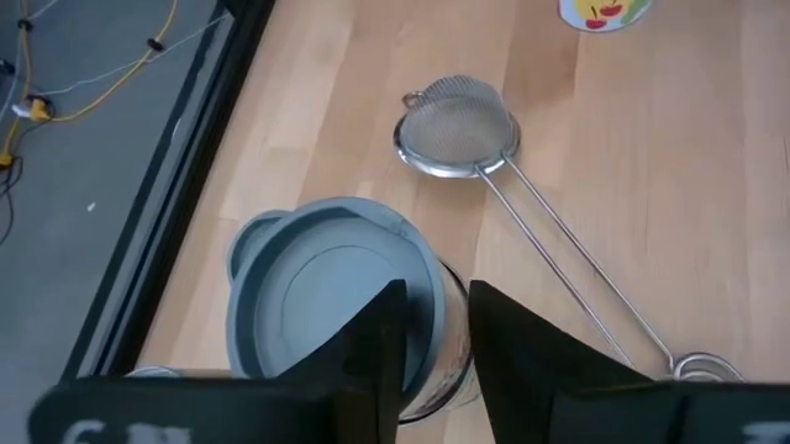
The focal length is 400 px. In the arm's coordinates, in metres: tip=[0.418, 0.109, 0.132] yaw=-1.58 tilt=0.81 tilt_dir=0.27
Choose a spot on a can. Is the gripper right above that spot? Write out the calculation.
Can: pixel (340, 302)
Going straight down, the gripper lands at: (435, 295)
Error right in the image ≈ -0.028 m
Error up in the image ≈ 0.000 m
Image right, in the arm's axes = (cos(yaw), sin(yaw)) = (cos(-1.58), sin(-1.58)) = (-0.009, -1.000)
Image up, in the arm's axes = (-sin(yaw), cos(yaw)) = (1.000, -0.009)
Move = error right × image right + error up × image up = -0.028 × (-0.009, -1.000) + 0.000 × (1.000, -0.009) = (0.000, 0.028) m
Goal = tip + move = (0.418, 0.109) + (0.000, 0.028) = (0.418, 0.137) m
Length of the move = √(0.000² + 0.028²) = 0.028 m
Lined up (within 0.02 m)? 0.028 ≥ 0.02, so no
